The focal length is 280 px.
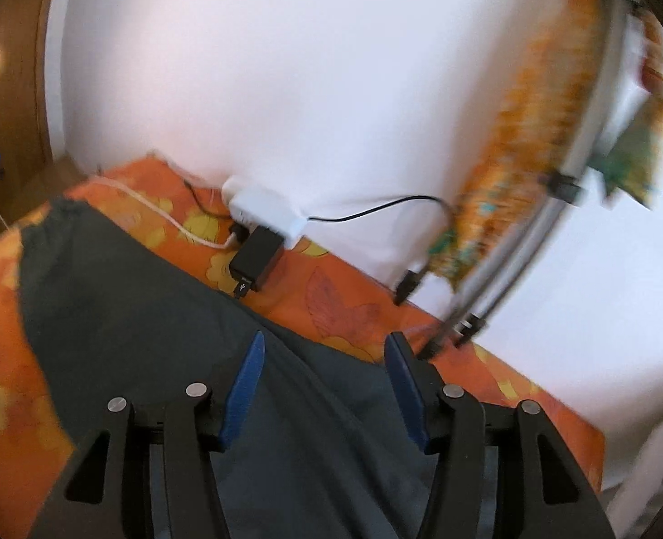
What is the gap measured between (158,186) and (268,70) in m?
0.290

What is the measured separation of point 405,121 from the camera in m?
0.251

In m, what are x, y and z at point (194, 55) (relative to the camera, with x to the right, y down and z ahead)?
(-0.209, -0.334, 0.299)

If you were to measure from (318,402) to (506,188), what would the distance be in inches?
10.15

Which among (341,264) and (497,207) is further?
(341,264)

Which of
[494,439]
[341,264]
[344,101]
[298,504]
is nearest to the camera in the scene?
[494,439]

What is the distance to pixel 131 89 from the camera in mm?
409

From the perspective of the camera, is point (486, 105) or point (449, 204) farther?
point (449, 204)

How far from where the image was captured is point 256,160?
36.7 cm

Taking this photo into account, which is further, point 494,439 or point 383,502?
point 383,502

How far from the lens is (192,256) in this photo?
0.341 meters

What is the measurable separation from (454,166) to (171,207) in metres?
0.405

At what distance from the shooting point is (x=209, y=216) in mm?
391

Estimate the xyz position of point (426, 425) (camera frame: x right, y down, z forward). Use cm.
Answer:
(2.7, 4.3, 6.6)

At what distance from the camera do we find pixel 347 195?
1.100ft

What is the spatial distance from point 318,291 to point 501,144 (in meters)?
0.268

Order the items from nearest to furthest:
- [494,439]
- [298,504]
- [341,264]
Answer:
[494,439], [298,504], [341,264]

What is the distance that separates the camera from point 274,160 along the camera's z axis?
35.3 centimetres

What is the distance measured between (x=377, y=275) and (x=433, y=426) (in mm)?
319

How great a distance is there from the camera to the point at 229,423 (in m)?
0.065

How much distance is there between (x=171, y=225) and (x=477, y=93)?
0.423m

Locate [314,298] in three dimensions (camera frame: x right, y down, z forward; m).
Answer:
(-0.021, 0.036, 0.348)

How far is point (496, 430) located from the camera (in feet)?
0.199
